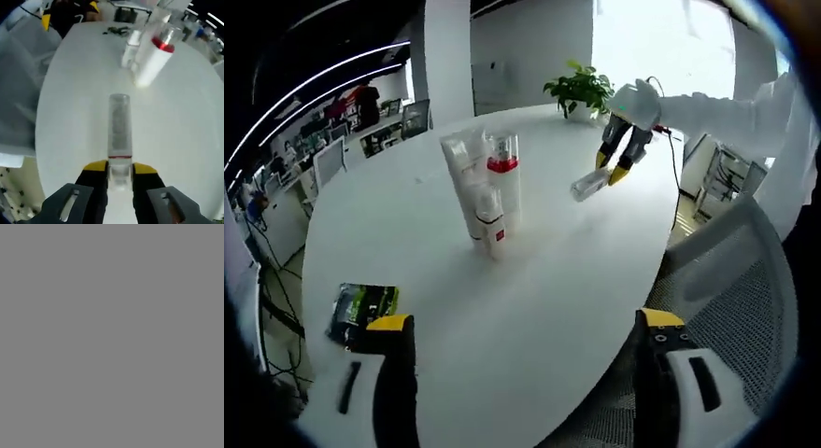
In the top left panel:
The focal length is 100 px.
Measured across, the small bottle @ (119, 135) comes to 0.03 metres.
